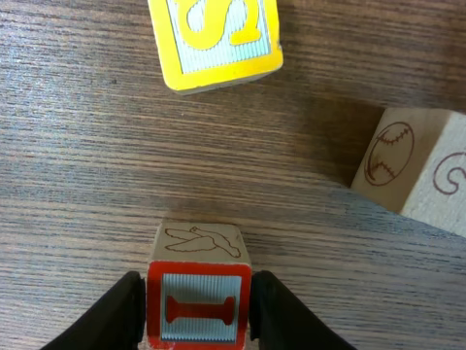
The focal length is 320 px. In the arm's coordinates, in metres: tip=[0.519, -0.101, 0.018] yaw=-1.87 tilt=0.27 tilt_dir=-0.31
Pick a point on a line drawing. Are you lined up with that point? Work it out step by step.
Line drawing: pixel (199, 239)
Spot straight below the gripper: (198, 287)
Offset right in the picture ≈ 0.000 m
Offset up in the picture ≈ 0.011 m
Picture right, in the arm's axes = (cos(yaw), sin(yaw)) = (cos(-1.87), sin(-1.87)) = (-0.295, -0.956)
Picture up, in the arm's axes = (-sin(yaw), cos(yaw)) = (0.956, -0.295)
Move = offset right * picture right + offset up * picture up = 0.000 * (-0.295, -0.956) + 0.011 * (0.956, -0.295) = (0.011, -0.003) m
New position = tip + move = (0.519, -0.101) + (0.011, -0.003) = (0.530, -0.104) m
Distance to move = sqrt(0.011^2 + (-0.003)^2) = 0.011 m
Lined up (within 0.02 m)? 0.011 < 0.02, so yes
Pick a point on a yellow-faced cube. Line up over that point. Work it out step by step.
Yellow-faced cube: pixel (216, 34)
Spot straight below the gripper: (198, 287)
Offset right in the picture ≈ 0.003 m
Offset up in the picture ≈ 0.071 m
Picture right, in the arm's axes = (cos(yaw), sin(yaw)) = (cos(-1.87), sin(-1.87)) = (-0.295, -0.956)
Picture up, in the arm's axes = (-sin(yaw), cos(yaw)) = (0.956, -0.295)
Move = offset right * picture right + offset up * picture up = 0.003 * (-0.295, -0.956) + 0.071 * (0.956, -0.295) = (0.067, -0.024) m
New position = tip + move = (0.519, -0.101) + (0.067, -0.024) = (0.586, -0.125) m
Distance to move = sqrt(0.067^2 + (-0.024)^2) = 0.071 m
Lined up before moving (within 0.02 m)? 0.071 >= 0.02, so no
